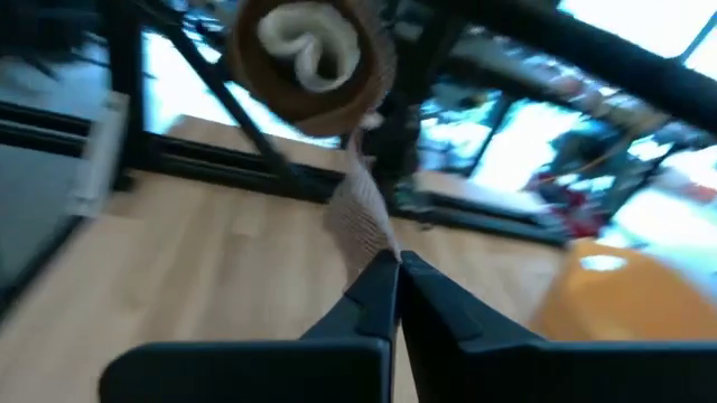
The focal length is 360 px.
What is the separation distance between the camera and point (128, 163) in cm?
48.3

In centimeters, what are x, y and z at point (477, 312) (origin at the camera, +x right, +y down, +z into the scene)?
(2.1, 2.0, 6.7)

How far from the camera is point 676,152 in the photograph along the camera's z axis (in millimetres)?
2561

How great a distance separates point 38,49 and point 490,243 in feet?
9.28

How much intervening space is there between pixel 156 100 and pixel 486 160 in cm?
264.8

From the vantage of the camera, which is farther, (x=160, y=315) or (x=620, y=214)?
(x=620, y=214)

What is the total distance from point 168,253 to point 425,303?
40.4 cm

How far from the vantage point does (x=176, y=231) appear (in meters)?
0.43

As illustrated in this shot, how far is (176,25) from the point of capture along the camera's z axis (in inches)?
15.93

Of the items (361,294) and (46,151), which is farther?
(46,151)

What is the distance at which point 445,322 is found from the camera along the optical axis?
6.4cm

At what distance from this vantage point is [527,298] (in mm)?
532

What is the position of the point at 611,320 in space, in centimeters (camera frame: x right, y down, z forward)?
(36.4, 17.5, 53.3)

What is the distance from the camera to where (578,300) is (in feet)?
1.69

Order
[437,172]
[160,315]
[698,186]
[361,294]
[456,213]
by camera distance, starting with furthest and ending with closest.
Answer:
[698,186]
[437,172]
[456,213]
[160,315]
[361,294]

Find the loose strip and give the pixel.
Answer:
[363, 214]

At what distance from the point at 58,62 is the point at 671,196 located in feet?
16.26

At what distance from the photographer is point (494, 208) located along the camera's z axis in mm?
694
